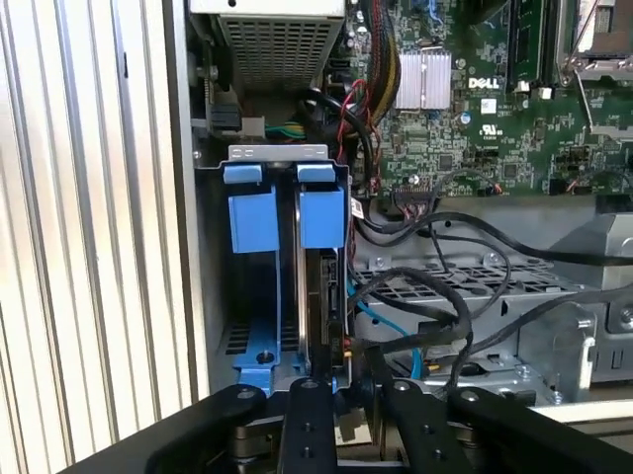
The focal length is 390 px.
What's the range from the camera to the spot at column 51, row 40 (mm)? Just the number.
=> 291
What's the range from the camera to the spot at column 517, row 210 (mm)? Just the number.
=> 353
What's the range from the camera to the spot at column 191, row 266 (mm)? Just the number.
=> 164
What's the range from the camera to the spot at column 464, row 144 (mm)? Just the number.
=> 322
